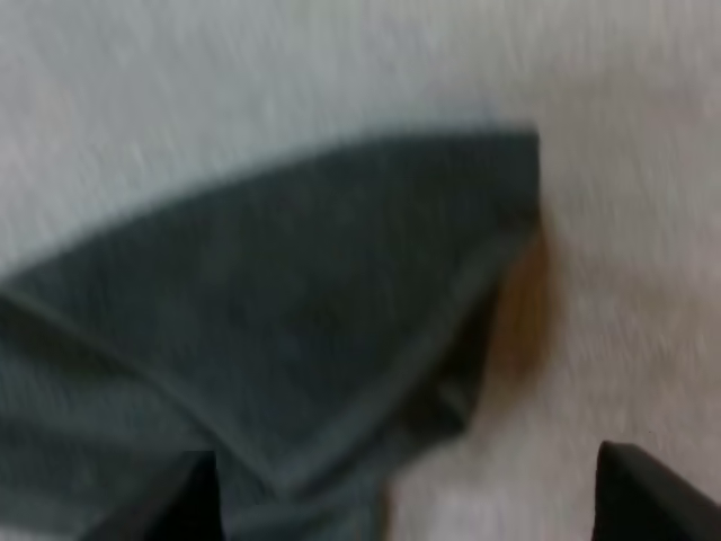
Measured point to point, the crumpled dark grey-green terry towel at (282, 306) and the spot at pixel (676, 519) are 19.0 cm apart.
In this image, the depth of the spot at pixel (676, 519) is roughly 8.5 cm.
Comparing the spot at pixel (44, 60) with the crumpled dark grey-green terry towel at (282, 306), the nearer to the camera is the crumpled dark grey-green terry towel at (282, 306).
